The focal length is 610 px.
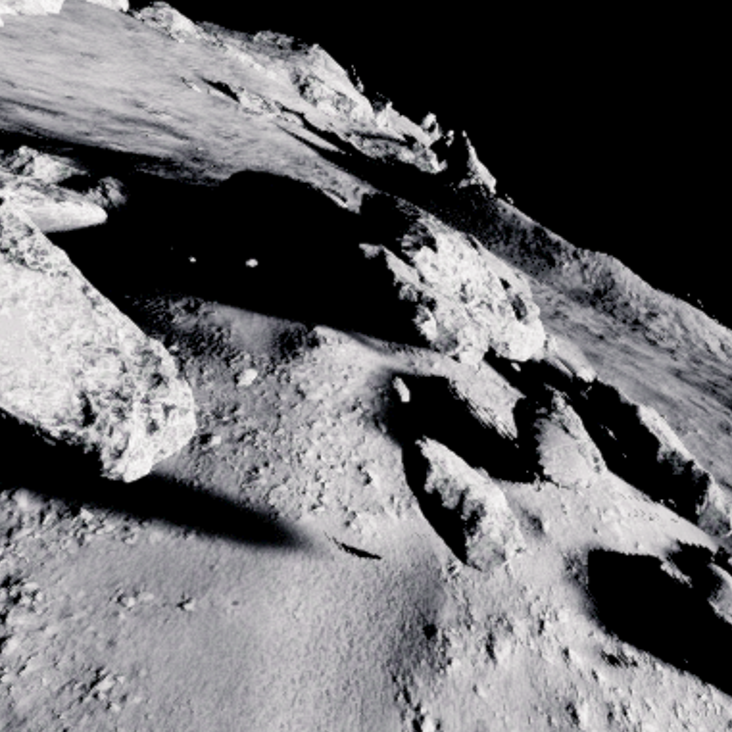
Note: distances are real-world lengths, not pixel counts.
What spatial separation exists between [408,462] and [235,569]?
82cm

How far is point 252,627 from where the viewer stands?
223 centimetres

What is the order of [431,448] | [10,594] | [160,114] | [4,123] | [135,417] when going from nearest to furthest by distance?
[135,417] → [10,594] → [431,448] → [4,123] → [160,114]

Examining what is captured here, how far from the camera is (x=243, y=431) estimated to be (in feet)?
10.9

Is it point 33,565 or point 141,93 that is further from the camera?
point 141,93

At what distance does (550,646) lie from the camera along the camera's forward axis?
8.99 feet

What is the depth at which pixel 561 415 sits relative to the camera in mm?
4295

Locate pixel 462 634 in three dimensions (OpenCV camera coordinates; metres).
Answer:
(0.43, 1.20, 2.58)

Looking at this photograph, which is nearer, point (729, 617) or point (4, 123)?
point (729, 617)

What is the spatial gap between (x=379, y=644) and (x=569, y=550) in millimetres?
1670

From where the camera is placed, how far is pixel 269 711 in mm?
1951

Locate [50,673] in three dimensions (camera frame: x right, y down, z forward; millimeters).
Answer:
(-975, 966, 1918)

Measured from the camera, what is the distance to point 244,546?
102 inches

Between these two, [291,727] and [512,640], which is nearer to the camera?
[291,727]

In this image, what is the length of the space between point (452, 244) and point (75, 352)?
324 cm

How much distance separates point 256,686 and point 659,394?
9.13 m

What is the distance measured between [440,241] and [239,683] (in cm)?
318

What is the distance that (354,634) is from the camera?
92.7 inches

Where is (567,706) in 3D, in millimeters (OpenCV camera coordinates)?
(876, 1479, 2458)

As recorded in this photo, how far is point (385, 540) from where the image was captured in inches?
115

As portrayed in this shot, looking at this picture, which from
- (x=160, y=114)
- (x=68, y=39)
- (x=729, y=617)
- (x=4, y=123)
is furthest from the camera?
(x=68, y=39)

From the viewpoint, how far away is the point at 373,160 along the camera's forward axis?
4472 cm

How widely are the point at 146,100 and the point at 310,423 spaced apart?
95.6ft
